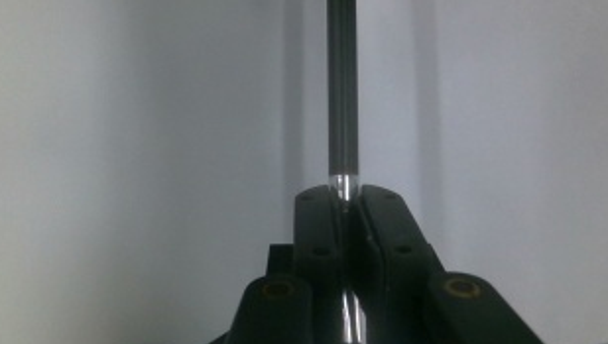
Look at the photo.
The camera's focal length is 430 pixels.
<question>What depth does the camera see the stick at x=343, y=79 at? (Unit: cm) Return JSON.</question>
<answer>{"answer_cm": 9.2}</answer>
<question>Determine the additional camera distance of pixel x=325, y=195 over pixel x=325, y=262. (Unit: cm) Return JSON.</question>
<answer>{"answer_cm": 2.2}</answer>
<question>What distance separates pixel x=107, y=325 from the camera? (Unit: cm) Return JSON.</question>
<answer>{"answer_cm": 16.7}</answer>
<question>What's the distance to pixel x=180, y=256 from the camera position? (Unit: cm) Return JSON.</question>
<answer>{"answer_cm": 16.7}</answer>
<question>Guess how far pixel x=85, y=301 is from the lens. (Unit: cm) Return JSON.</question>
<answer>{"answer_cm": 16.8}</answer>
